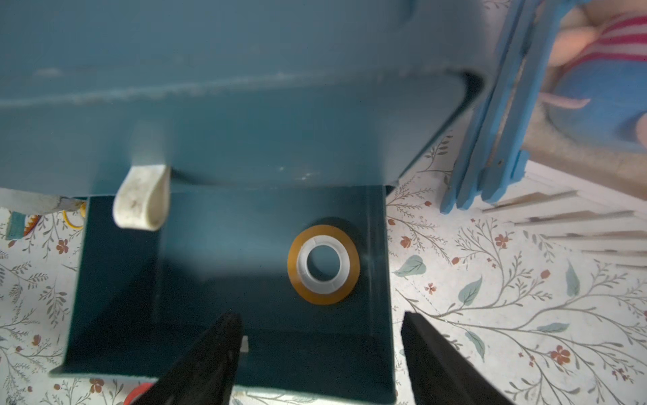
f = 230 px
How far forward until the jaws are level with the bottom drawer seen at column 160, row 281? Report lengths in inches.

3.2 inches

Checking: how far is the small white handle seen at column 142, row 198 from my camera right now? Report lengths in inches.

3.0 inches

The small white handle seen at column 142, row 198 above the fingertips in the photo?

Yes

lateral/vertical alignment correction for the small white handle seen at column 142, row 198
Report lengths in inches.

Left 2.4 inches, up 2.1 inches

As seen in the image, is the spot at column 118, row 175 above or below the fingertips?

Above

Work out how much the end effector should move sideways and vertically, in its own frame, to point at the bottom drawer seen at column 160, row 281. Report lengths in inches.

Left 5.6 inches, down 2.4 inches

